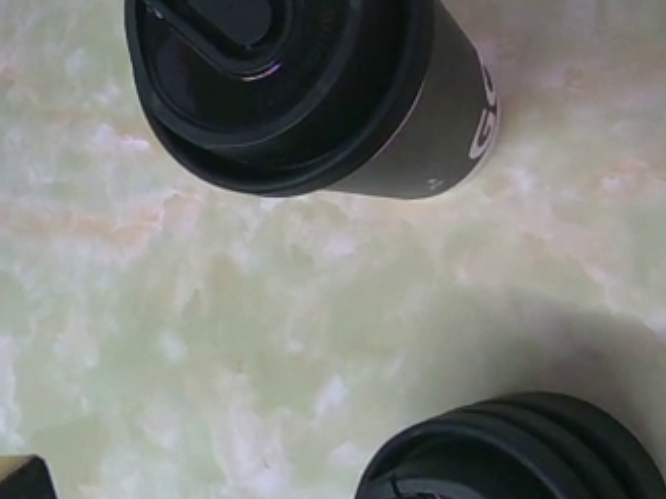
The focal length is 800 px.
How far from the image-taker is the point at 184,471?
1.145ft

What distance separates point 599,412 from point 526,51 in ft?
0.436

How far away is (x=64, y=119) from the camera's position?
40.7cm

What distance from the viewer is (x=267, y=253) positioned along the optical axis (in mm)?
338

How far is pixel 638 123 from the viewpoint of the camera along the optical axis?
0.266 meters

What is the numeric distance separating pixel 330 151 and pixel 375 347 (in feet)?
0.415

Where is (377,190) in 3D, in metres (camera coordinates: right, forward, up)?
(0.014, 0.243, 0.018)

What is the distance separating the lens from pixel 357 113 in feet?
0.640

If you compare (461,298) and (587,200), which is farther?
(461,298)

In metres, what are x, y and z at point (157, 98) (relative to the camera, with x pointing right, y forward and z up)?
(-0.045, 0.209, 0.039)

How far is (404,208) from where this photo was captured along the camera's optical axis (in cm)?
30.9

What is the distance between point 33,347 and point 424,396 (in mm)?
202

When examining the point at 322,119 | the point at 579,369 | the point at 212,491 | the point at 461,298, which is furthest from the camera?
the point at 212,491

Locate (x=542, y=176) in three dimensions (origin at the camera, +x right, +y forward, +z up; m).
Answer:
(0.077, 0.282, 0.027)

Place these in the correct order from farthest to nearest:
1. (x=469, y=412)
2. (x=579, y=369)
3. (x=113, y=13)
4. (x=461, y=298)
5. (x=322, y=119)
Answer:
(x=113, y=13) > (x=461, y=298) > (x=579, y=369) > (x=469, y=412) > (x=322, y=119)

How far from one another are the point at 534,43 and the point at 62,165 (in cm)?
24.0

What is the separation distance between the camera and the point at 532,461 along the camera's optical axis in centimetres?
20.7

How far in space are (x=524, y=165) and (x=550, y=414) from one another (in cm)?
9.3

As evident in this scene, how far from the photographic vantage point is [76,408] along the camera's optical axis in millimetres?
382

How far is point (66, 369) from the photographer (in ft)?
1.273

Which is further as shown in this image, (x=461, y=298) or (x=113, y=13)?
(x=113, y=13)

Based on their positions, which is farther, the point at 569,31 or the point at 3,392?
the point at 3,392

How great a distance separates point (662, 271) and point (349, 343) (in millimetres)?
122
